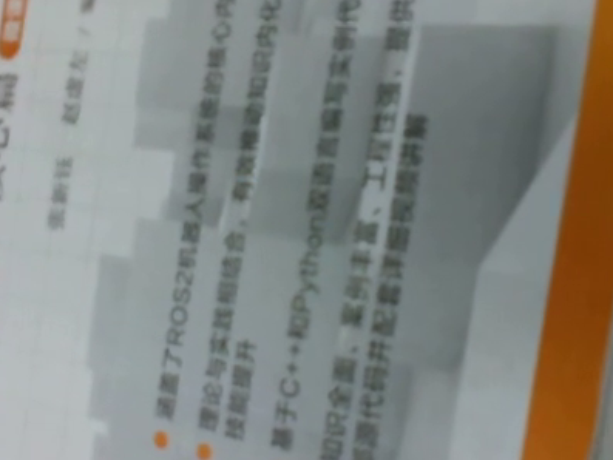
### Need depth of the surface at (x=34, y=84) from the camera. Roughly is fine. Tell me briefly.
Somewhere near 0.16 m.

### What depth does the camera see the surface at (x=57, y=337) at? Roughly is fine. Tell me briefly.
Roughly 0.15 m.

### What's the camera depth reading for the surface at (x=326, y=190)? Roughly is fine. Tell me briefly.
The surface at (x=326, y=190) sits about 0.13 m away.

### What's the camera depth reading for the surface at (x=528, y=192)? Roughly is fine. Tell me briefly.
0.12 m from the camera.

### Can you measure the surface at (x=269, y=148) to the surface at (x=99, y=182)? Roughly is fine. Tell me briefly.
It comes to 0.03 m.

